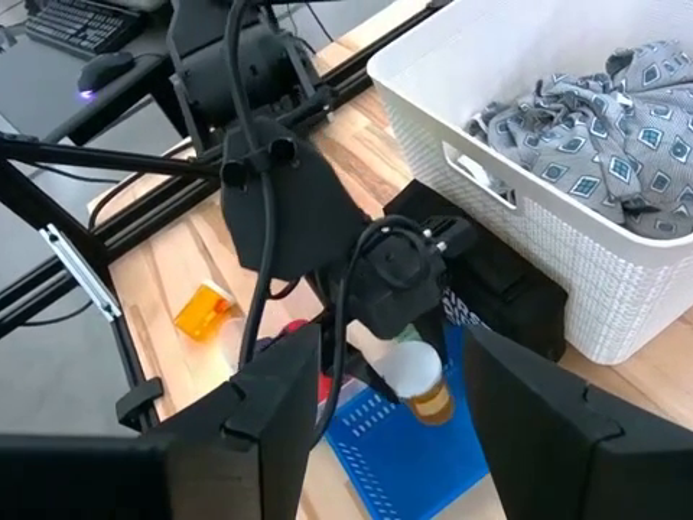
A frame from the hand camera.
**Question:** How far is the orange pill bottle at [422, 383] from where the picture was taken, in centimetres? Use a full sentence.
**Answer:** The distance from the camera to the orange pill bottle at [422, 383] is 35.3 cm.

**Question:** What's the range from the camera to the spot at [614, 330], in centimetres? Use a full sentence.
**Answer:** The spot at [614, 330] sits 34.5 cm from the camera.

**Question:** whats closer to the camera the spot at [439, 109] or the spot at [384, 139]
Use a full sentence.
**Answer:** In the depth comparison of the spot at [439, 109] and the spot at [384, 139], the closer one is the spot at [439, 109].

